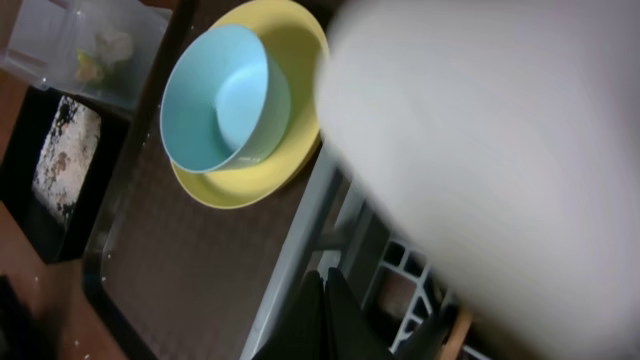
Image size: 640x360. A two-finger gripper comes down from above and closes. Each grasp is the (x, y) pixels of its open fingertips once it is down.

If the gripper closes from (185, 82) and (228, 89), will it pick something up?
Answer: Yes

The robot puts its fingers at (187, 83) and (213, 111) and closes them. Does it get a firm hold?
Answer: Yes

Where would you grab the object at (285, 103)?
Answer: [[248, 131], [260, 195]]

